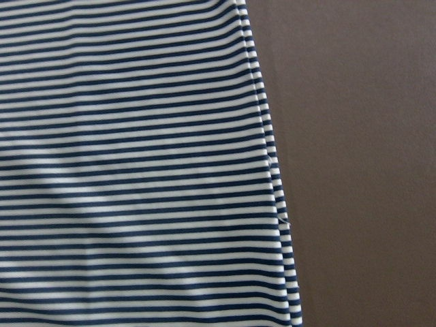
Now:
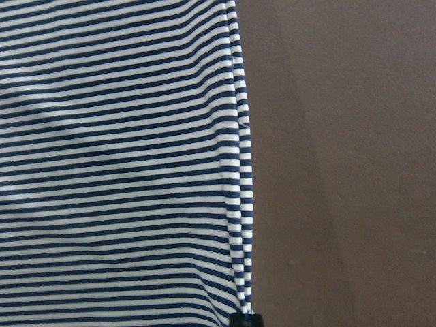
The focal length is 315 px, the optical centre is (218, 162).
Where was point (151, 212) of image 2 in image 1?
[157, 305]
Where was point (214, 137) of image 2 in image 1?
[231, 229]
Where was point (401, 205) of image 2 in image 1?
[425, 316]
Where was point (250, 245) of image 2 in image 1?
out of view
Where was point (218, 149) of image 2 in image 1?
[234, 243]
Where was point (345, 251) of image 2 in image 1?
out of view
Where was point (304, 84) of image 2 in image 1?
[326, 179]
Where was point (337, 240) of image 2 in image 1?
out of view
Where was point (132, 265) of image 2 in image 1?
out of view
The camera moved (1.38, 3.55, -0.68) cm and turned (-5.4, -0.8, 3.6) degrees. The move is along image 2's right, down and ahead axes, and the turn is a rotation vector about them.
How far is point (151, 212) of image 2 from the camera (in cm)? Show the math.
Same point in image 1: (157, 305)
Lens distortion: small
Without the rotation = (157, 305) rotated by (5.4, 0.8, -3.6) degrees = (172, 274)
Shift in y = 274 - 212 = 62 px
Pixels from centre = 274 - 162 = 112 px
Depth = (focal length * move down - pixels from centre * move ahead) / shift = (315 * 3.55 - 112 * (-0.68)) / 62 = (1118.25 - (-76.16)) / 62 = 1194.41 / 62 = 19.3 cm
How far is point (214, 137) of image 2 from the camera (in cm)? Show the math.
Same point in image 1: (231, 229)
Lens distortion: small
Without the rotation = (231, 229) rotated by (5.4, 0.8, -3.6) degrees = (238, 197)
Shift in y = 197 - 137 = 60 px
Pixels from centre = 197 - 162 = 35 px
Depth = (focal length * move down - pixels from centre * move ahead) / shift = (315 * 3.55 - 35 * (-0.68)) / 60 = (1118.25 - (-23.8)) / 60 = 1142.05 / 60 = 19.0 cm
